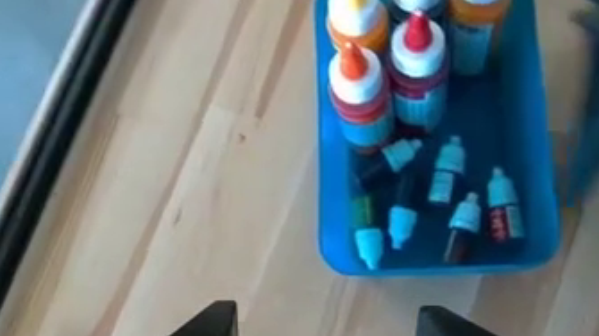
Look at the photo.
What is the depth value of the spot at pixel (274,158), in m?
0.414
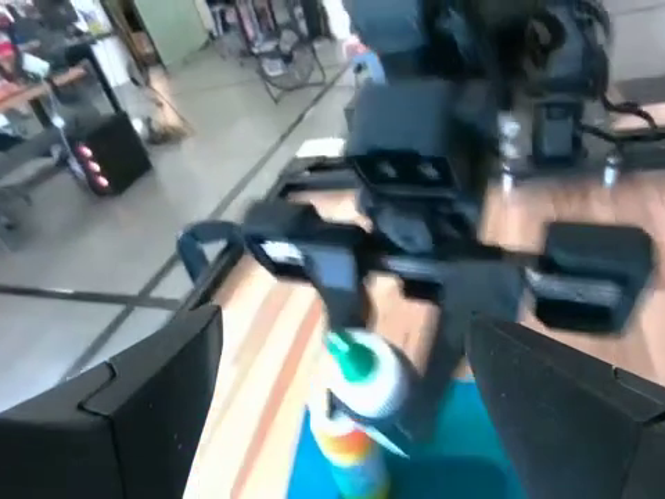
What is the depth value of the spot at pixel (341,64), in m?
4.607
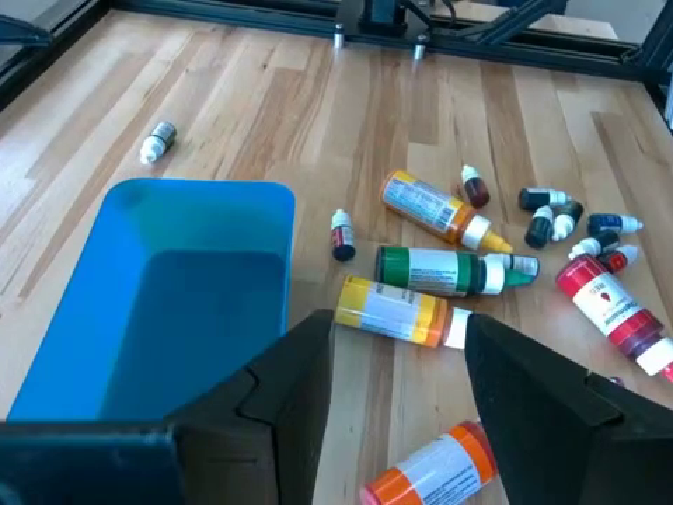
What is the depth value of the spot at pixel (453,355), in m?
0.321
